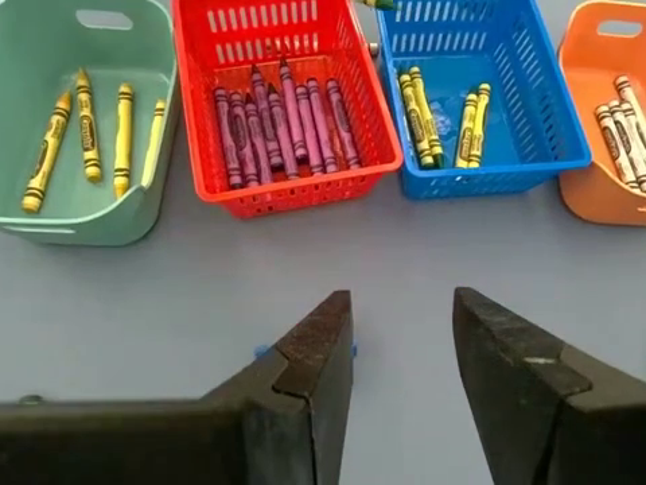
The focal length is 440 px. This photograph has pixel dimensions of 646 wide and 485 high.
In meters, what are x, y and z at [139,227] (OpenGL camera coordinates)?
(-0.106, 0.009, -0.264)

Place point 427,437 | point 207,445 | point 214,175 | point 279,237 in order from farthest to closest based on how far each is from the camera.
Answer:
point 279,237
point 214,175
point 427,437
point 207,445

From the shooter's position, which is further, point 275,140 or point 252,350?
point 275,140

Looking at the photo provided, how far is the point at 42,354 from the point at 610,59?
0.439 m

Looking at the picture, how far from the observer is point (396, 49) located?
334 millimetres

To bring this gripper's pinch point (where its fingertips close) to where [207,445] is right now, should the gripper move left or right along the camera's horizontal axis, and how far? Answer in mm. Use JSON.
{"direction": "left", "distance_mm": 29}

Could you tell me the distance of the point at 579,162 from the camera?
24.3 centimetres

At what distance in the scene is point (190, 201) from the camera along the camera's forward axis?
292 mm

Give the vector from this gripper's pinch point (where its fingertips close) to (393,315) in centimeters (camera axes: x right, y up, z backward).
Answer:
(2.4, -2.6, -15.8)

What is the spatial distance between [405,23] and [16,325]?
1.039ft

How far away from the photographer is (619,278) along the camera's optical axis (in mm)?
275

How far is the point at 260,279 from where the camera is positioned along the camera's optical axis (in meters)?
0.273

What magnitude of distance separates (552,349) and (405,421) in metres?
0.193

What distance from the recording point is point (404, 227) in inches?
11.31

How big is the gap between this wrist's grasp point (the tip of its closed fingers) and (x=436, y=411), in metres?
0.164

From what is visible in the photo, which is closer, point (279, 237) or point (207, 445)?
point (207, 445)

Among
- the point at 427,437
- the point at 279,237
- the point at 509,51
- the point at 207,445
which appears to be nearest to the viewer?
the point at 207,445

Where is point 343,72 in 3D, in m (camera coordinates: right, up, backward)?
(0.015, 0.121, -0.311)

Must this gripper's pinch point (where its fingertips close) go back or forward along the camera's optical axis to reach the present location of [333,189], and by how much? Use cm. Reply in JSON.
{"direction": "forward", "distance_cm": 15.6}

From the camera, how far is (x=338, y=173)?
0.780 feet

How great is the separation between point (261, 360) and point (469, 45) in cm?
33.7

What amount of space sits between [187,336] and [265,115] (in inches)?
6.07

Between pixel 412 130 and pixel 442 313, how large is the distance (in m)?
0.132

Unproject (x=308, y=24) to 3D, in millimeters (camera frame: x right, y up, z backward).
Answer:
(-9, 156, -316)

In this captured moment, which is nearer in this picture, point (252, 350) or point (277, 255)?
point (252, 350)

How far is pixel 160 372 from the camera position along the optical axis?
253mm

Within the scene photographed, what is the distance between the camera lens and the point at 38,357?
256mm
